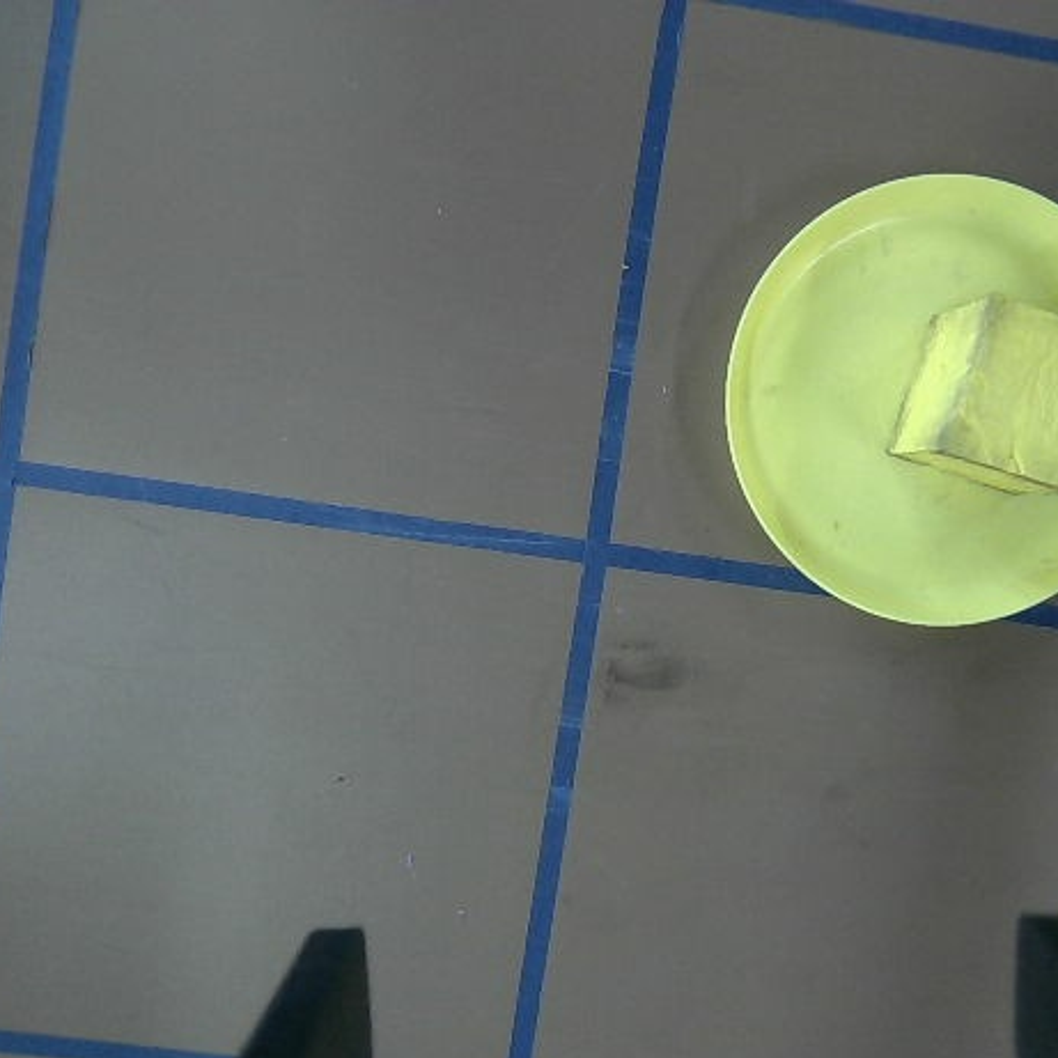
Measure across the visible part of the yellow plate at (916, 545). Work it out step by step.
Actual span ≈ 18.5 cm
Edges: (944, 175), (944, 623)
Span in pixels = 623 − 175 = 448 px
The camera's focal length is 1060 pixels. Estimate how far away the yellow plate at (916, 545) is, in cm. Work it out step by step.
Distance = focal length × actual span ÷ span in pixels = 1060 × 18.5 ÷ 448 = 43.8 cm
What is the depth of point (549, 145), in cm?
44.2
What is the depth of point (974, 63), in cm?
45.1
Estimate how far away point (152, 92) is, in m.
0.43
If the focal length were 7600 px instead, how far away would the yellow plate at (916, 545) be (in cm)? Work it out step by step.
Distance = focal length × actual span ÷ span in pixels = 7600 × 18.5 ÷ 448 = 313.8 cm
